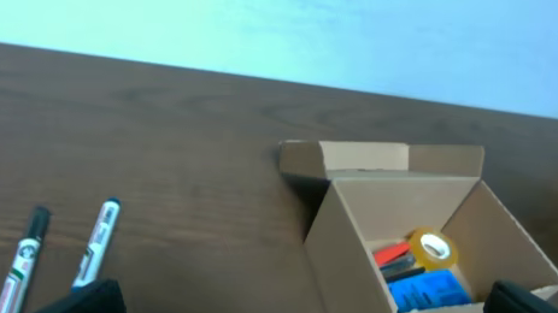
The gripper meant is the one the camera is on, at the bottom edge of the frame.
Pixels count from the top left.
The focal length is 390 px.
<question>Does the yellow tape roll located at [433, 248] appear on the left or right relative to the tool tip?</question>
<answer>Right.</answer>
<question>What direction, left or right, puts the gripper in line with the white marker located at [111, 206]?</question>
<answer>Left.</answer>
<question>Give me the fingertip distance to the box located at [403, 187]. Give it in inches.</question>
<answer>Approx. 13.3 inches.</answer>
<question>what's the forward distance to the white marker located at [111, 206] from the fingertips along the approach axis
Give it in inches.</question>
<answer>Approx. 9.9 inches.</answer>
<question>How far must you still advance to be level with the yellow tape roll located at [433, 248], in inches?</question>
<answer>Approx. 11.6 inches.</answer>
